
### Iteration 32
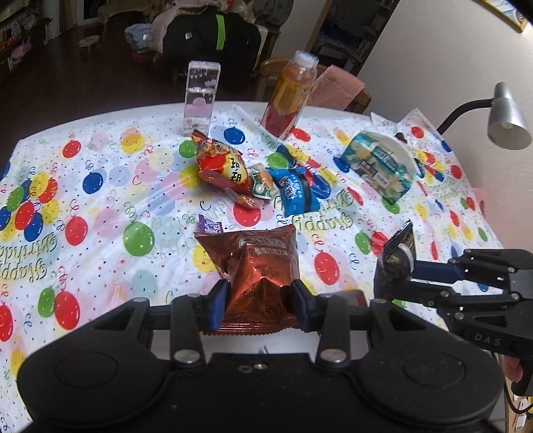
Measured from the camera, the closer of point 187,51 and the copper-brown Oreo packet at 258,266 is the copper-brown Oreo packet at 258,266.

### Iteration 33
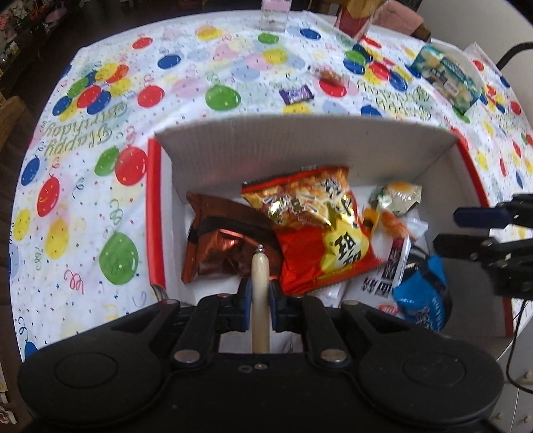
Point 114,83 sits 11 inches from the camera.
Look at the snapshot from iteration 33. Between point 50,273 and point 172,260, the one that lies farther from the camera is point 50,273.
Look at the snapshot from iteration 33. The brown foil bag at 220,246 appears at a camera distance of 7 inches.
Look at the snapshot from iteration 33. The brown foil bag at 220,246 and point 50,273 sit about 8 inches from each other.
